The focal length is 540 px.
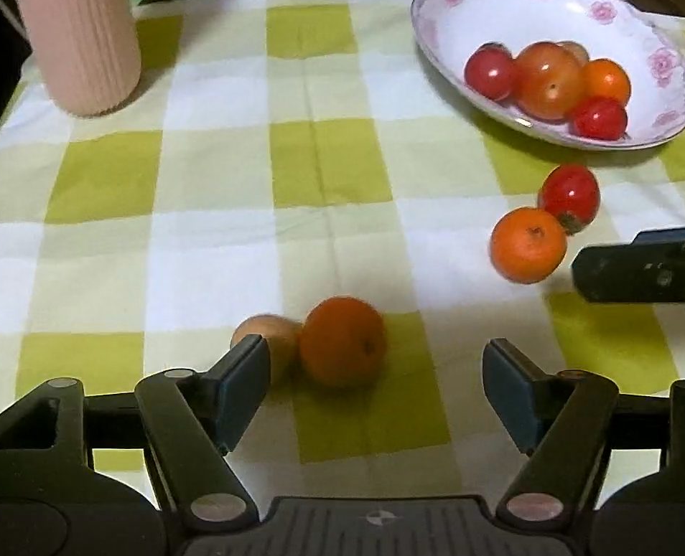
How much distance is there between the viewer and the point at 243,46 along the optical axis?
12.01 inches

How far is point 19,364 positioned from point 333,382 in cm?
13.1

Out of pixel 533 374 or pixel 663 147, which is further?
pixel 663 147

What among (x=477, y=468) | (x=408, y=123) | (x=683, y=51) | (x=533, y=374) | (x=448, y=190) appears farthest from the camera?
(x=683, y=51)

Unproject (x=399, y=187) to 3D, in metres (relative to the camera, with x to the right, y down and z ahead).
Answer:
(0.027, -0.044, 0.256)

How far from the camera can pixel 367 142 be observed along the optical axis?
27.0cm

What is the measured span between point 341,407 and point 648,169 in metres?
0.222

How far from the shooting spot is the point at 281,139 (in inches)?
10.50

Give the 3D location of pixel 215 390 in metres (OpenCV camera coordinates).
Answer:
(-0.027, 0.024, 0.110)

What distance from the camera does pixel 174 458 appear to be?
0.249 ft

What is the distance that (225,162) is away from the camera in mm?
257

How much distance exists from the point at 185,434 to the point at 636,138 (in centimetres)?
27.8

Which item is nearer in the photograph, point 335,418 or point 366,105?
point 335,418

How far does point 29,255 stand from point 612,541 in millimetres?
246

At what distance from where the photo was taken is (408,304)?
0.223 meters

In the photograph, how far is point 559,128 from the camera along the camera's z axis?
0.889 feet

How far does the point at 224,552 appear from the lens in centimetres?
5.7

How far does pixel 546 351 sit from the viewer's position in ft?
0.705

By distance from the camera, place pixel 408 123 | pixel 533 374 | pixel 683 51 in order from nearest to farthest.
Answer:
pixel 533 374, pixel 408 123, pixel 683 51

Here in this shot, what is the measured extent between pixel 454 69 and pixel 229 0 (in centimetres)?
16.7

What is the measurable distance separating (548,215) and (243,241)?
0.439 ft

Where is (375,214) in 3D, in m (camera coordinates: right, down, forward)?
(0.015, -0.029, 0.246)
